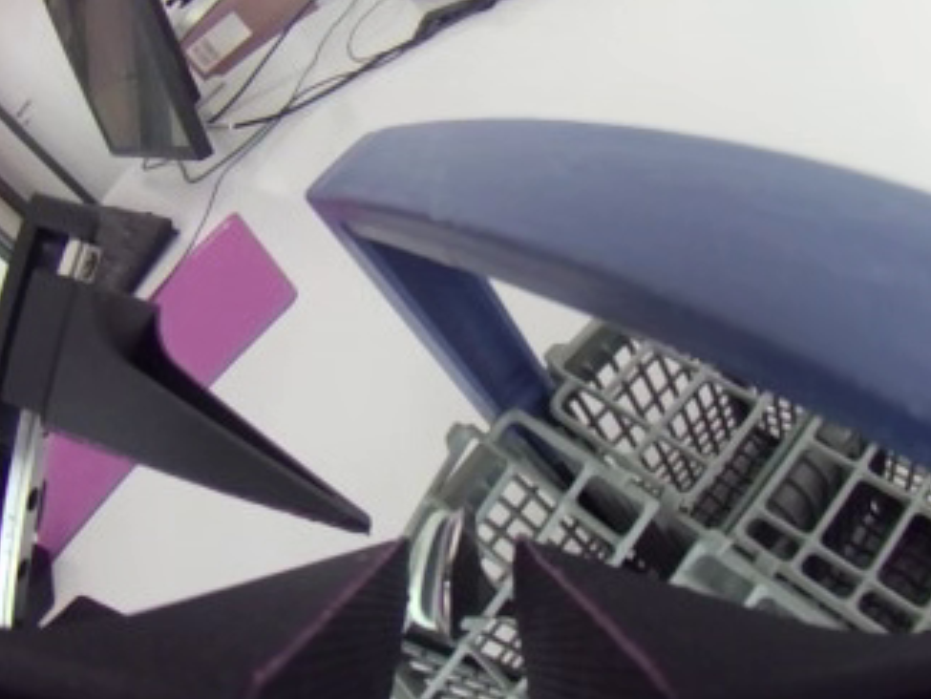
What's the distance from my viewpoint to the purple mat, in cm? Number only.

55.9

